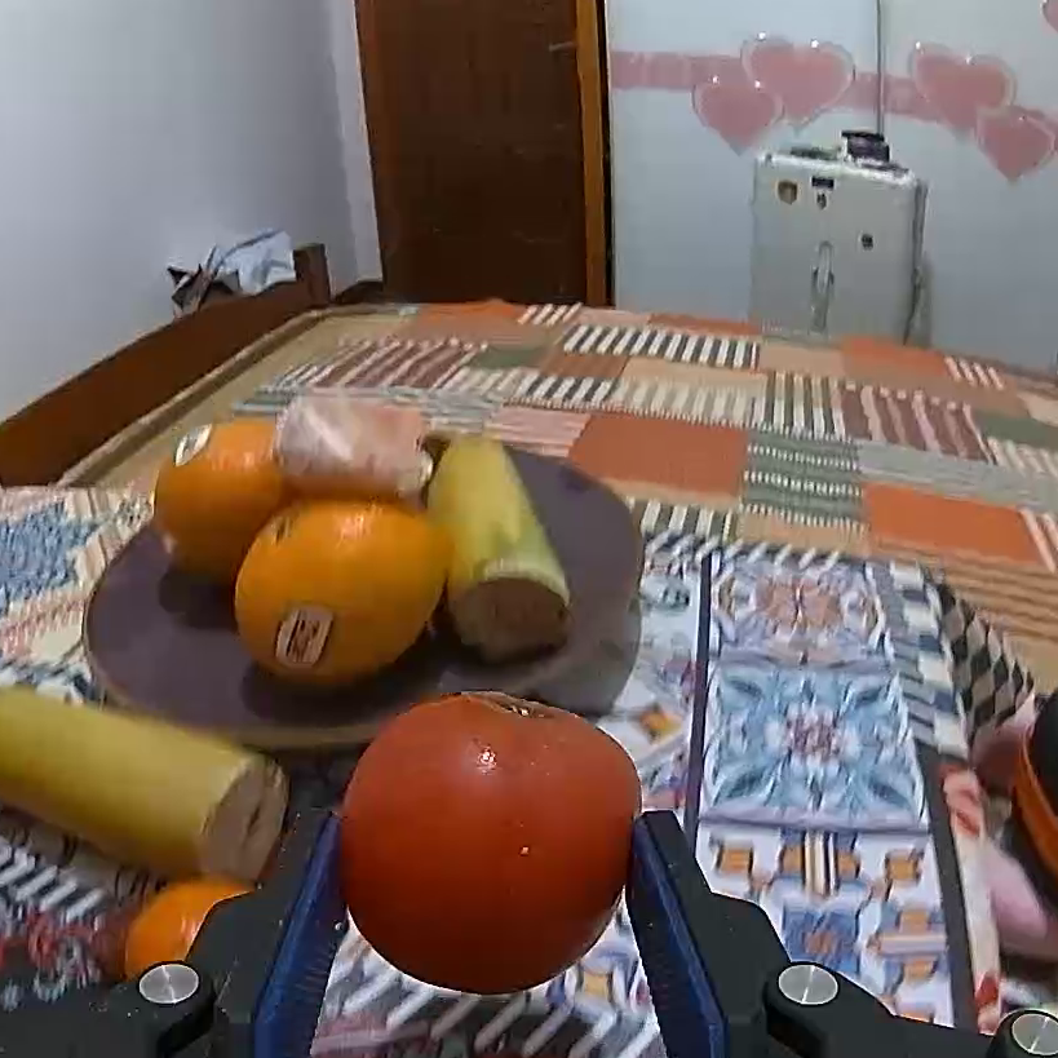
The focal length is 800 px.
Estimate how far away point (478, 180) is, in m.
2.414
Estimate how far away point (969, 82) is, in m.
1.296
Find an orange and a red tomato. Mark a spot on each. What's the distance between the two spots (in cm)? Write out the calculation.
Orange: at (341, 584), depth: about 20.2 cm
Red tomato: at (485, 846), depth: about 10.5 cm
Offset across the image: about 5.5 cm
Depth offset = 20.2 - 10.5 = 9.7 cm
Distance = sqrt(offset across the image^2 + depth offset^2) = sqrt(5.5^2 + 9.7^2) = 11.2 cm
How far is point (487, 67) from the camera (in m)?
2.152
